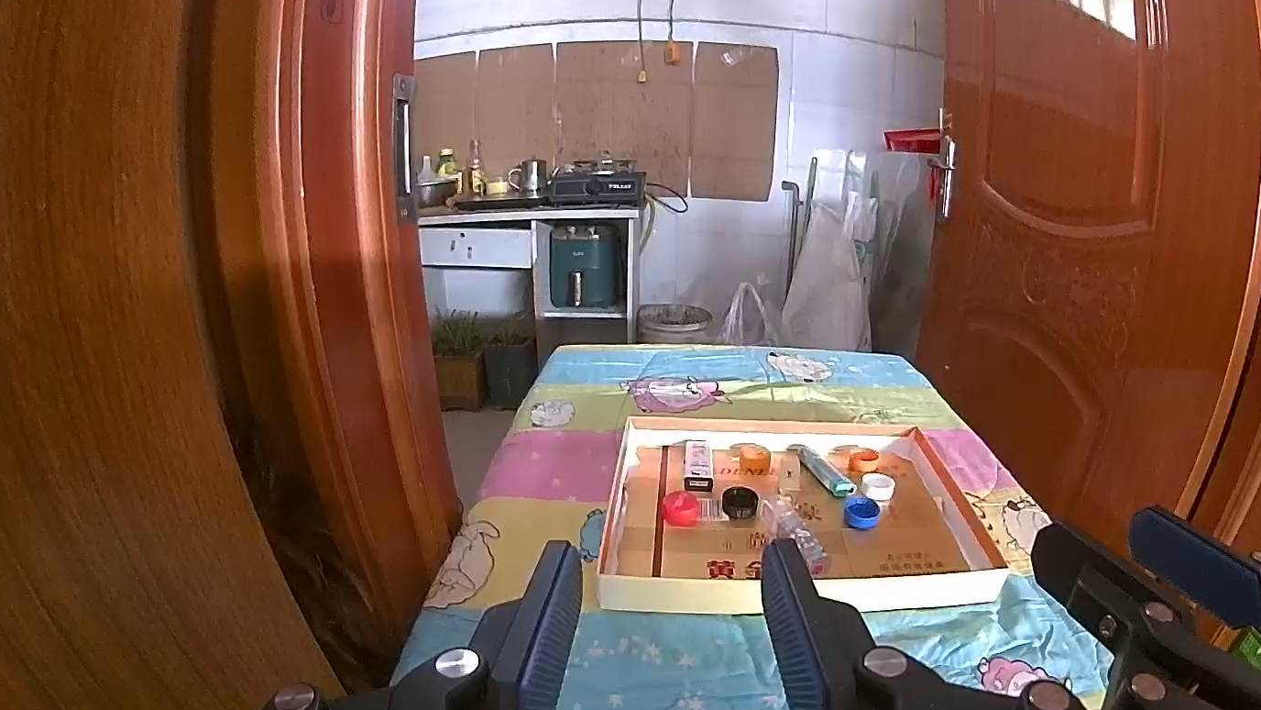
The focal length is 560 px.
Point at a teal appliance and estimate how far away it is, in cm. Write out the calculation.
Pixel: (581, 249)
Edges: (550, 266), (617, 266)
Size in the image = 617 − 550 = 67 px
Real size ≈ 23.6 cm
Distance from the camera = focal length × real size / size in the image = 560 × 23.6 / 67 = 197.3 cm
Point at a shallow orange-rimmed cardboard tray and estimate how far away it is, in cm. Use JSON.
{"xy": [927, 552], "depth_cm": 41.5}
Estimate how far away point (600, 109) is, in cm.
200.8
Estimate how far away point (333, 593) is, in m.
0.274
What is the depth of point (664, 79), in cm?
196.0
